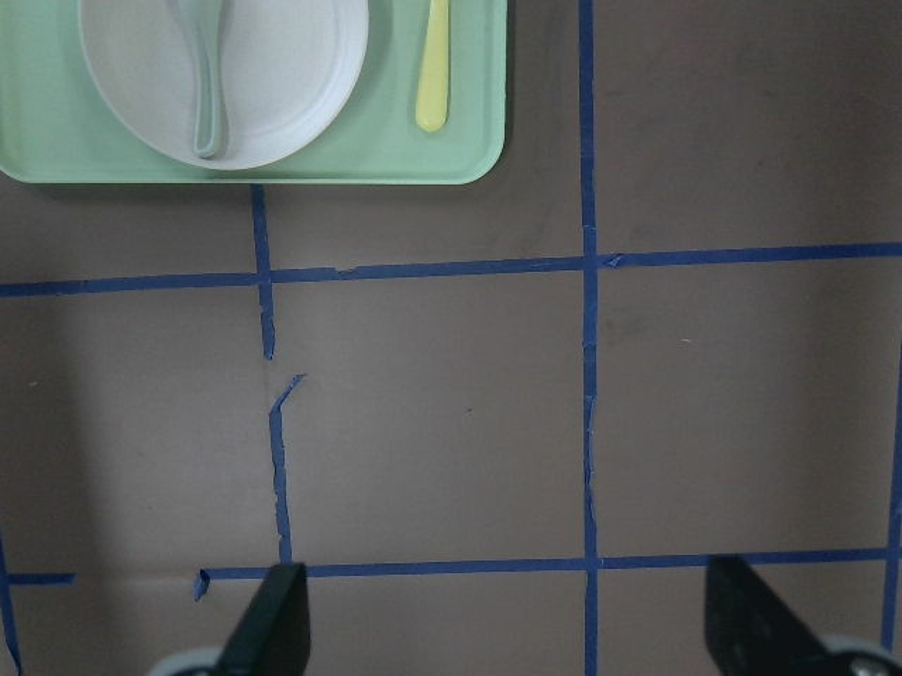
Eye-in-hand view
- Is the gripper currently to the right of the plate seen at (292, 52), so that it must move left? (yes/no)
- Yes.
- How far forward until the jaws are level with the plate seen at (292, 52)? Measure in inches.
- 13 in.
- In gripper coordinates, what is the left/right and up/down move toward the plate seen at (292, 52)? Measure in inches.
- 5 in left, 9 in up.
